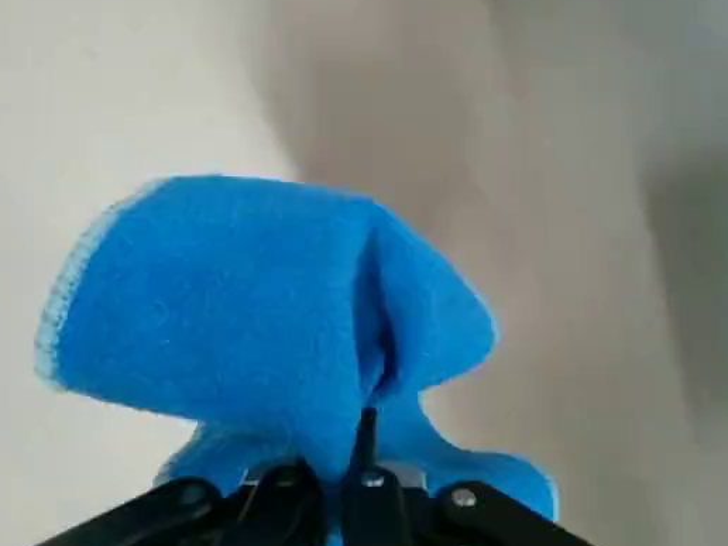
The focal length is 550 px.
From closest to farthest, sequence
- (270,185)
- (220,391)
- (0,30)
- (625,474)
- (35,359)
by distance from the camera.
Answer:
(220,391)
(270,185)
(0,30)
(35,359)
(625,474)

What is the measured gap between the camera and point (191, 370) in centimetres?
12.4

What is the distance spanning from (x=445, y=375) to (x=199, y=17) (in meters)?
0.28

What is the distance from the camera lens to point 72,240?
1.202 feet

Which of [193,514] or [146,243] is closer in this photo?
[193,514]

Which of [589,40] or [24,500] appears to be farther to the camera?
[24,500]

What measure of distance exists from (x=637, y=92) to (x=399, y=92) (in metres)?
0.16

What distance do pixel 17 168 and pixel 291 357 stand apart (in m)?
0.32

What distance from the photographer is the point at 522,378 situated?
42.7cm

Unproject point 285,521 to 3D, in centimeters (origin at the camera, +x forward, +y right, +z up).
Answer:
(9.7, -1.4, -4.3)

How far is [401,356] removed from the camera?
155 millimetres

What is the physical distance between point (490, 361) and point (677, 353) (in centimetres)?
15.4

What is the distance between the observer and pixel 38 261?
0.37 metres

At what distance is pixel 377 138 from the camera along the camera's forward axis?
36.1cm

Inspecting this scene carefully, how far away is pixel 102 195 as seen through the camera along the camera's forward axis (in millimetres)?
359

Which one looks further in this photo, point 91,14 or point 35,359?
point 35,359

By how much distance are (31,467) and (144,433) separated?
0.292ft

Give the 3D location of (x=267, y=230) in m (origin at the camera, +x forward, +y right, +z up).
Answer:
(0.135, -0.024, 0.010)

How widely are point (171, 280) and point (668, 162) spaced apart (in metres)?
0.37

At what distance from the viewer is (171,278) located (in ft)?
0.42

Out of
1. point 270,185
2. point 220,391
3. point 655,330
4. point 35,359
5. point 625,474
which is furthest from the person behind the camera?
point 625,474

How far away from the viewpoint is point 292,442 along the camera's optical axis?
0.12 metres

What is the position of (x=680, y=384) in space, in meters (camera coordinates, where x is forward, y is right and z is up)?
(0.440, 0.258, -0.091)
